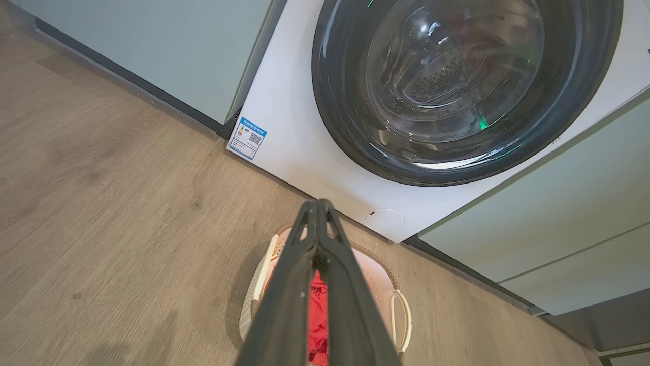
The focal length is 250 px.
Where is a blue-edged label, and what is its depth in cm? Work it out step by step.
Pixel: (249, 133)
Edges: (235, 132), (259, 145)
Span in pixels = sqrt((259 - 235)^2 + (145 - 132)^2) = 27 px
True span: about 6.9 cm
Depth = focal length * true span / span in pixels = 250 * 6.9 / 27 = 63.9 cm
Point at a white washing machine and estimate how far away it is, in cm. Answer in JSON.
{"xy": [416, 94], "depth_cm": 50.4}
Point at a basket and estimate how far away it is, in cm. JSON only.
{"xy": [380, 280], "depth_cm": 54.4}
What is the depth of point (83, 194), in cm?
45.3
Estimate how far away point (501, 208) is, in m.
0.66
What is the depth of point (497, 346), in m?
0.82
